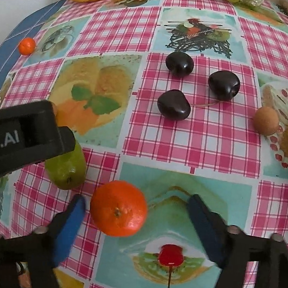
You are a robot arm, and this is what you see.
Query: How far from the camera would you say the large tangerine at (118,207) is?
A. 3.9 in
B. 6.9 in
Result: A.
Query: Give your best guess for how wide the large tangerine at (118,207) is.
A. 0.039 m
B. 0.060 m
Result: A.
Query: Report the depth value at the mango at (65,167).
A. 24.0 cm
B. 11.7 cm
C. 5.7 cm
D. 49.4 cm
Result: B.
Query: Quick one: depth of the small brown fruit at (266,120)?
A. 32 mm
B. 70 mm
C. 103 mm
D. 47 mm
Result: C.
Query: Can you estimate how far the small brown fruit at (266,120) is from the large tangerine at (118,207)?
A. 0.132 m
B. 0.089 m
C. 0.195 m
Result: A.
